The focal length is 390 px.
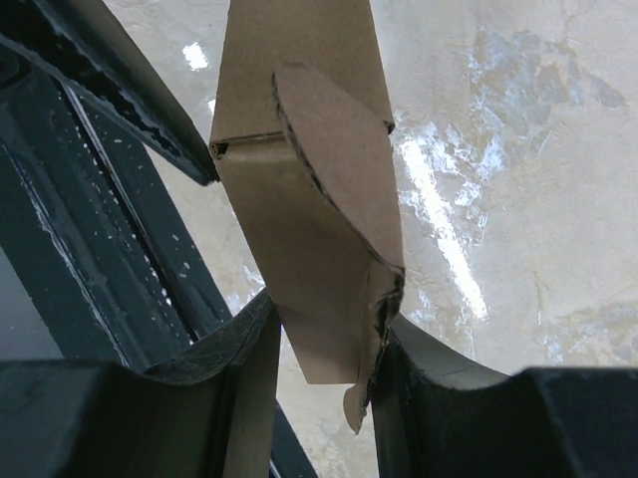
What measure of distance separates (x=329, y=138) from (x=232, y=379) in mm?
45

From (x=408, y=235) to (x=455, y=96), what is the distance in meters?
0.11

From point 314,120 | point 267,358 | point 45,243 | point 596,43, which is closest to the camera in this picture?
point 314,120

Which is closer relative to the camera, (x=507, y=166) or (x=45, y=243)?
(x=507, y=166)

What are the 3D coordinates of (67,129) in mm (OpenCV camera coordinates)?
(-207, -92, 309)

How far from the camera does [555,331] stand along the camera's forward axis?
0.31 metres

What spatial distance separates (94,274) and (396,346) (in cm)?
31.6

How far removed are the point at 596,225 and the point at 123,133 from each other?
14.74 inches

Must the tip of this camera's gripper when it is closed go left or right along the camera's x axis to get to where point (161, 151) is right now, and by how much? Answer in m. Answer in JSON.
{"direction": "left", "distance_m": 0.030}

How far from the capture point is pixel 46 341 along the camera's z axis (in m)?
0.34

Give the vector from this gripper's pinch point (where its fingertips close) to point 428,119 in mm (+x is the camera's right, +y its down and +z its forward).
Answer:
(76, -111, 140)

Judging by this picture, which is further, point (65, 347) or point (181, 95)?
point (65, 347)

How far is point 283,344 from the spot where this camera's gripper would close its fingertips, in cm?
19.4

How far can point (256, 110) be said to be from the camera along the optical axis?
0.07 meters

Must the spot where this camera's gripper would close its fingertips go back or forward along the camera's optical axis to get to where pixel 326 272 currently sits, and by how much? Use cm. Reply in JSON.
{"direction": "back", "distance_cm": 5.2}

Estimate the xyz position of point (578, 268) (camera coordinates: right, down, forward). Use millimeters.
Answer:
(193, 18, 298)

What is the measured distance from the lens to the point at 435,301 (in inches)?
12.29

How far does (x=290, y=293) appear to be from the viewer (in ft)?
0.35

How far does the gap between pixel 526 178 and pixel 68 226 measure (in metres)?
0.36

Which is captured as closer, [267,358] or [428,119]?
[267,358]

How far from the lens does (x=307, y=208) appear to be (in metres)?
0.08

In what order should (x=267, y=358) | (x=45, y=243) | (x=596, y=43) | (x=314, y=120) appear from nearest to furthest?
(x=314, y=120), (x=267, y=358), (x=596, y=43), (x=45, y=243)

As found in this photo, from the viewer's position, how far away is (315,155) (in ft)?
0.20

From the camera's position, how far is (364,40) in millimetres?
78

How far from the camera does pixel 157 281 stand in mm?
326

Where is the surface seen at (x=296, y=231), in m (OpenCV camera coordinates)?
(-0.006, -0.003, 0.084)

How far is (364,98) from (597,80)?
0.957 ft
